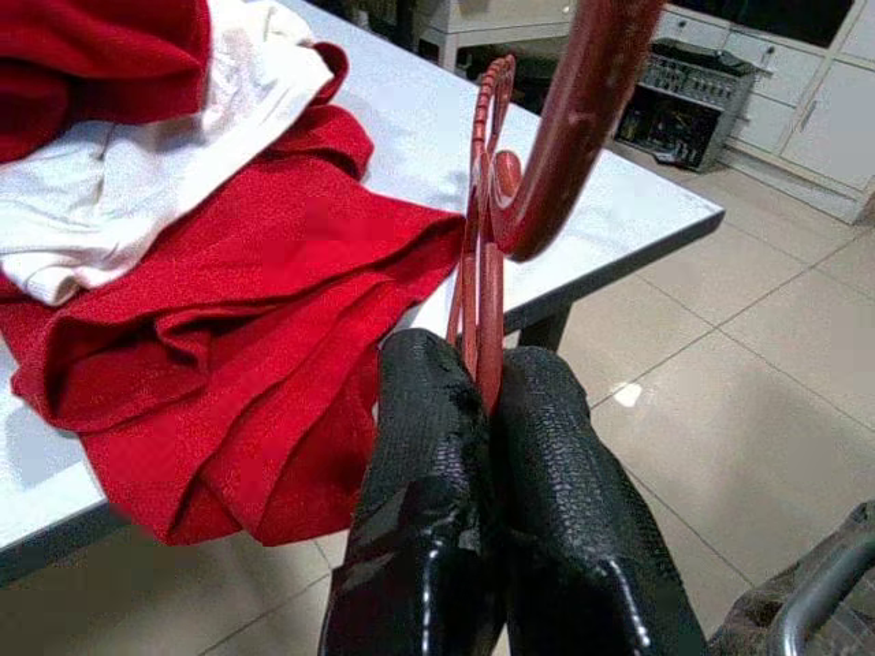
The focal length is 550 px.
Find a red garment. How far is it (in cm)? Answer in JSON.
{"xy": [211, 376], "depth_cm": 18.3}
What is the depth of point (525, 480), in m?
0.064
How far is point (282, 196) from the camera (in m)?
0.260
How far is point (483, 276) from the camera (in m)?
0.092
